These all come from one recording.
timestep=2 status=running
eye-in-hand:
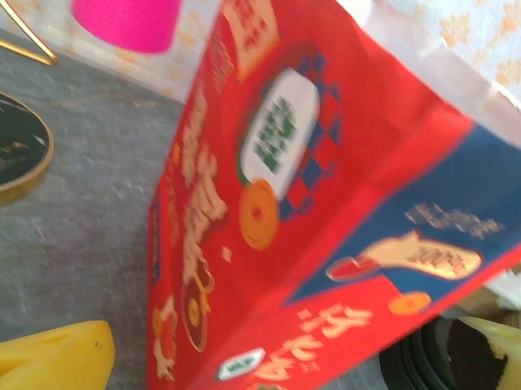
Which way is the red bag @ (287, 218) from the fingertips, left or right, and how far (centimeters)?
0.3 cm right

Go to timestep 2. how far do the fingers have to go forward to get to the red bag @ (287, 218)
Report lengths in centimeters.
3.5 cm

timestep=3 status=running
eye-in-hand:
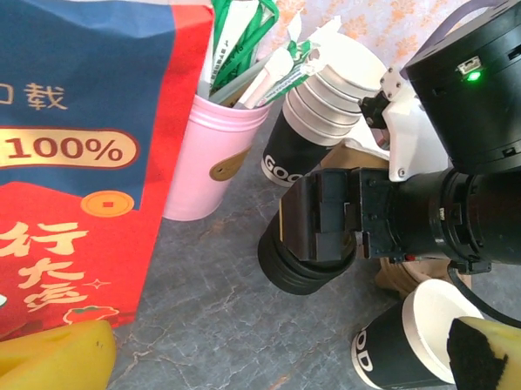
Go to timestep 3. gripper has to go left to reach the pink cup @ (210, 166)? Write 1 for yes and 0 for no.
1

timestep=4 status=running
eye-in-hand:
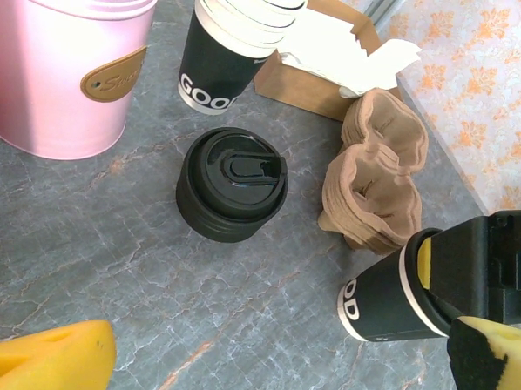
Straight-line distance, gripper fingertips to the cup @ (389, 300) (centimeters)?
20.5 cm

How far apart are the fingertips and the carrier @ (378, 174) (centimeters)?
31.5 cm

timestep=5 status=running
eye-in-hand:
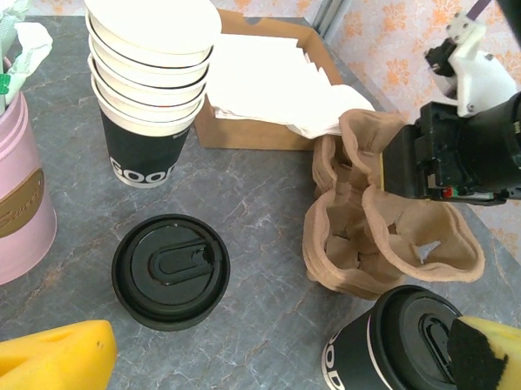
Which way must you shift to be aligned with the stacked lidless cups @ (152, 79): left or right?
left

